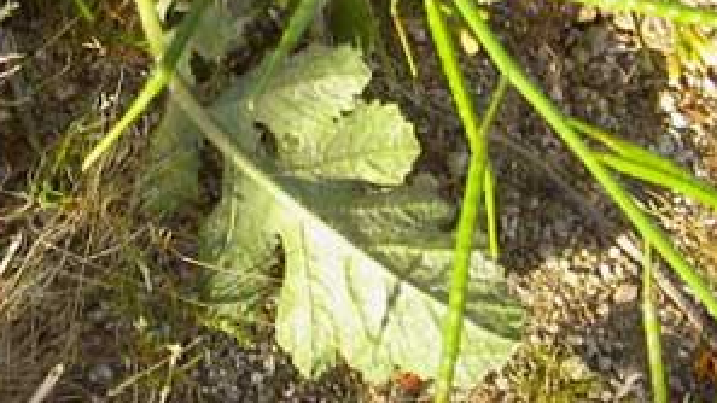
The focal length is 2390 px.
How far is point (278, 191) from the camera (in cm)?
68.6
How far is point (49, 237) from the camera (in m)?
0.704
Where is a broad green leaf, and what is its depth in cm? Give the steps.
Position in the image: (341, 228)
Edge pixels: (240, 80), (464, 384)
Apparent span = √((464 − 240)² + (384 − 80)²) = 378 px
Real span ≈ 10.8 cm
Depth = focal length × real span / apparent span = 2390 × 10.8 / 378 = 68.3 cm
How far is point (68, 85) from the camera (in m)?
0.724
